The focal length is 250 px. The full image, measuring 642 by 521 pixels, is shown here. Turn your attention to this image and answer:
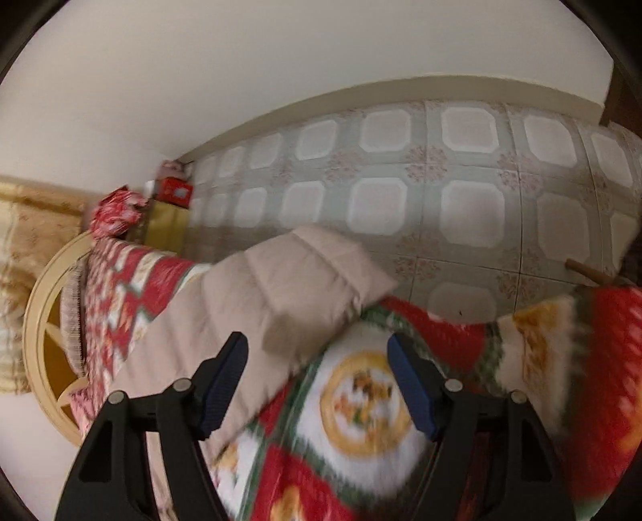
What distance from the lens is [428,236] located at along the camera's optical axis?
57.1 cm

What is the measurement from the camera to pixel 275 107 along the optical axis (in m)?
0.800

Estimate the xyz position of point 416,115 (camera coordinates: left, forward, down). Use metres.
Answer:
(-0.325, 0.603, -0.495)

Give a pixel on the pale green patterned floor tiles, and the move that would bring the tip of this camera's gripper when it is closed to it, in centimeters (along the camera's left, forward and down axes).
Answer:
(461,180), offset (-38.8, 39.7, -28.0)

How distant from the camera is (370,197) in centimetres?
67.4

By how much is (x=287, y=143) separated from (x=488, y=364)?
1.009 meters

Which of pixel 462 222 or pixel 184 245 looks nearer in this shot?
pixel 462 222

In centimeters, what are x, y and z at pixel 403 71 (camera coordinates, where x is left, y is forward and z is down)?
(-25.5, 48.3, -56.8)

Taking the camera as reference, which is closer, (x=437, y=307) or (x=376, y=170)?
(x=437, y=307)

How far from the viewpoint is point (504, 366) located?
98 millimetres

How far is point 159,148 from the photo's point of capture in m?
1.201

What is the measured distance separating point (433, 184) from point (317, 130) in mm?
495

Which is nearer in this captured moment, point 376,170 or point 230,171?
point 376,170

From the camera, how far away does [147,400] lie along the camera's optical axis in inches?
2.45

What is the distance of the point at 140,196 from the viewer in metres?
0.964

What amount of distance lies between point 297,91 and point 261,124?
1.021 feet

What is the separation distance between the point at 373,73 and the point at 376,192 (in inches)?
14.90

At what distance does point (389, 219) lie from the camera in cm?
63.7
